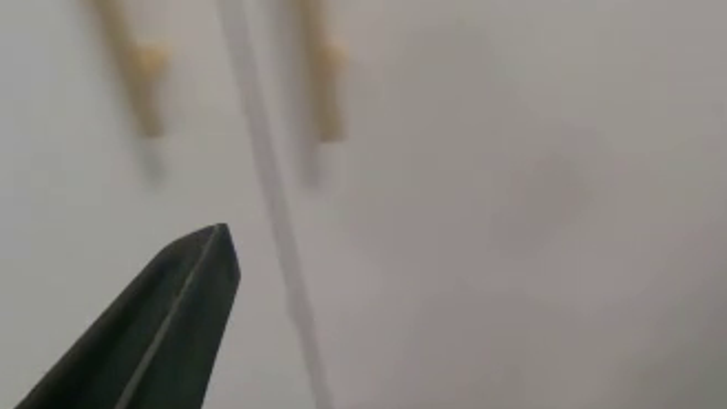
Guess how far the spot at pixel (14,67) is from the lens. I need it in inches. about 14.2 in
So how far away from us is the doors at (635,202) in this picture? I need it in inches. about 14.1 in
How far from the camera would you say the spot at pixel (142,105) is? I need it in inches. about 14.4 in
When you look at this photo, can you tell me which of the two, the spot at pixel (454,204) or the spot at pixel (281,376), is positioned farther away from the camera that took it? the spot at pixel (281,376)
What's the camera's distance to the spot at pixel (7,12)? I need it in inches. about 13.5 in
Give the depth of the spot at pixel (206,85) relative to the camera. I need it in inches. about 13.9 in
